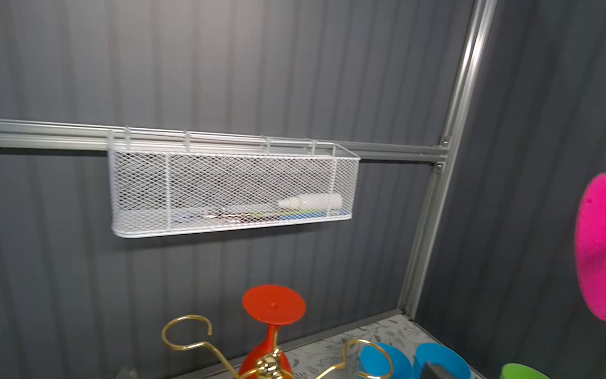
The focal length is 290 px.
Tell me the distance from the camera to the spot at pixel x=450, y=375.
About 8.4 cm.

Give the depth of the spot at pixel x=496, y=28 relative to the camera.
About 73.9 cm.

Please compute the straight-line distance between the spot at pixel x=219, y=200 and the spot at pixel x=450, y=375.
About 38.6 cm.

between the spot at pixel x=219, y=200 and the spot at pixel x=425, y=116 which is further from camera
The spot at pixel x=425, y=116.

